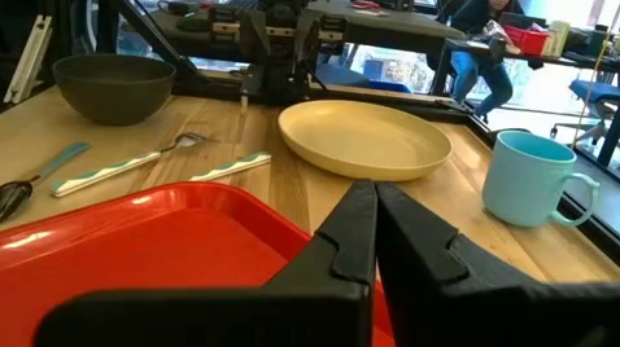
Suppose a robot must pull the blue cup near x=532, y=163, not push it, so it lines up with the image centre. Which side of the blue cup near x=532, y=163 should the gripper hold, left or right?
left

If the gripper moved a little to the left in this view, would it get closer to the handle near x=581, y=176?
no

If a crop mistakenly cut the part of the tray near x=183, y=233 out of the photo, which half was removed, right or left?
left

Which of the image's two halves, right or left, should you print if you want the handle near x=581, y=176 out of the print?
left

